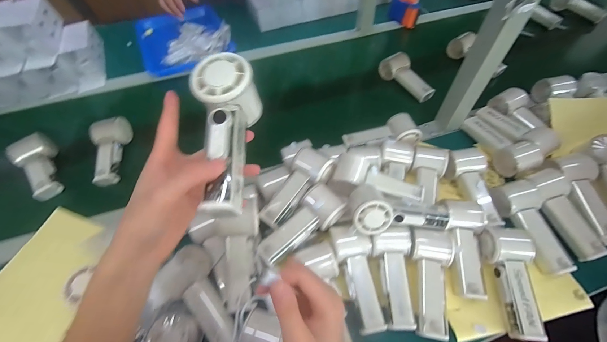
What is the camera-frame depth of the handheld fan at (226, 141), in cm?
25.3
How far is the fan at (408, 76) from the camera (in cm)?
66.6
